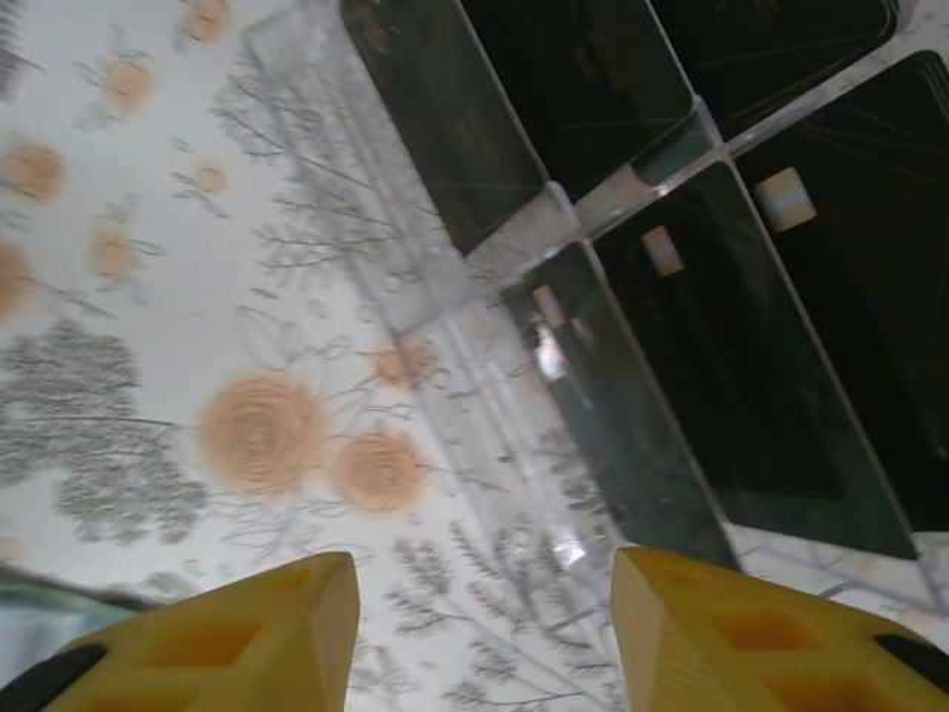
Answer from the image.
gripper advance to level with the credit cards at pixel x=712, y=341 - 5.4 cm
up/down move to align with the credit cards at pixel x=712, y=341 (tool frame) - Up by 1.7 cm
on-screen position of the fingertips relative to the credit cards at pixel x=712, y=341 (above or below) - Below
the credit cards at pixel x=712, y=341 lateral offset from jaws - Right by 5.4 cm
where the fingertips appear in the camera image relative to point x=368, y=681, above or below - Above
